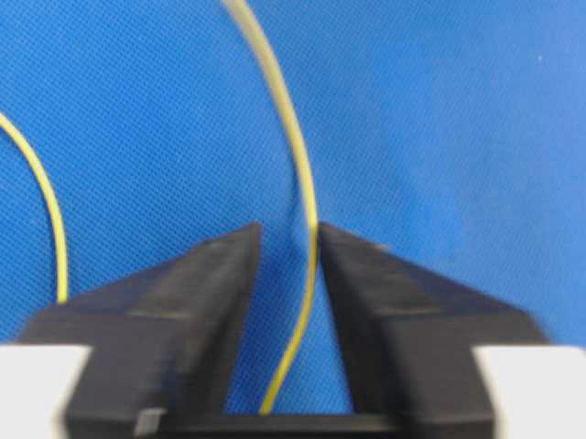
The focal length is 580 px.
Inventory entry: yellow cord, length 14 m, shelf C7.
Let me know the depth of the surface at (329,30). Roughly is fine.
About 0.18 m
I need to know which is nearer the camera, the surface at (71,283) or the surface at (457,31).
The surface at (71,283)
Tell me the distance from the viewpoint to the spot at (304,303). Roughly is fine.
About 0.17 m
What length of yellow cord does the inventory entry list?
The entry lists a length of 14 m.
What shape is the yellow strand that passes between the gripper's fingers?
It is long and thin, with a gentle curve.
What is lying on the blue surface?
Yellow strands
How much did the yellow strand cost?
The photo can't show what the yellow strand cost.
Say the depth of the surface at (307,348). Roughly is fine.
About 0.16 m
